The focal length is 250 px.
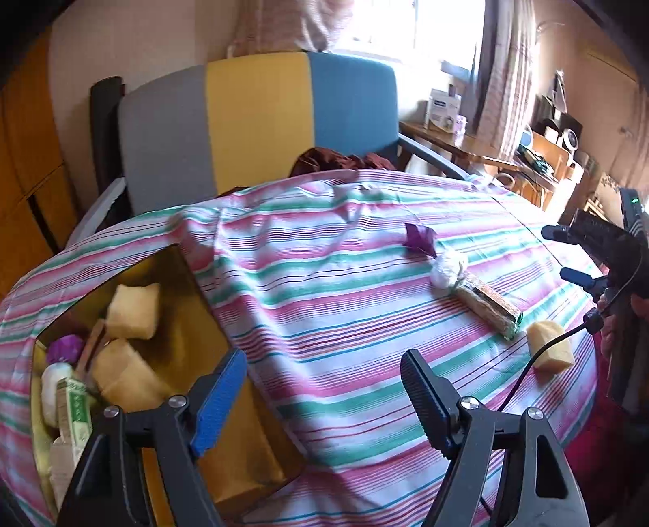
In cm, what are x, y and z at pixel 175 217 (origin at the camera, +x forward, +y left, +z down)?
(38.3, 26.7, -12.0)

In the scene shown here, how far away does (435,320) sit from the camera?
0.268 meters

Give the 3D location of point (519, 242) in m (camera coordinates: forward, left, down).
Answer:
(0.406, -0.423, -0.088)

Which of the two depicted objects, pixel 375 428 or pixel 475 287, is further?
pixel 475 287

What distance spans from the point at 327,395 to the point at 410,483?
0.357ft

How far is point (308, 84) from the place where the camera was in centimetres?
69.8

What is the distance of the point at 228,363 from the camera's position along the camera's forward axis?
3.76 inches

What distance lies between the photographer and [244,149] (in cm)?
77.7

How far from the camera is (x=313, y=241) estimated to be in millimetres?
353

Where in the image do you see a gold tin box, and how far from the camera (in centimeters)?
(191,292), 28.0 centimeters

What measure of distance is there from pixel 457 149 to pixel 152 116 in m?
1.206

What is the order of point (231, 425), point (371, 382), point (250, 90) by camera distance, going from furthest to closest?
point (250, 90)
point (371, 382)
point (231, 425)

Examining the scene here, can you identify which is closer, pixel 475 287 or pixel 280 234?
pixel 475 287

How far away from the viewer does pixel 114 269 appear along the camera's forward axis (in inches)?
12.00

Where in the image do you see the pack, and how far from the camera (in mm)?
(488, 304), 264 mm

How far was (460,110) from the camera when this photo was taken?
114.4 cm

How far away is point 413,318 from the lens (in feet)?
0.880

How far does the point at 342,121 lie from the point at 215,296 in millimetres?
857

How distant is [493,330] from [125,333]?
42.1 centimetres
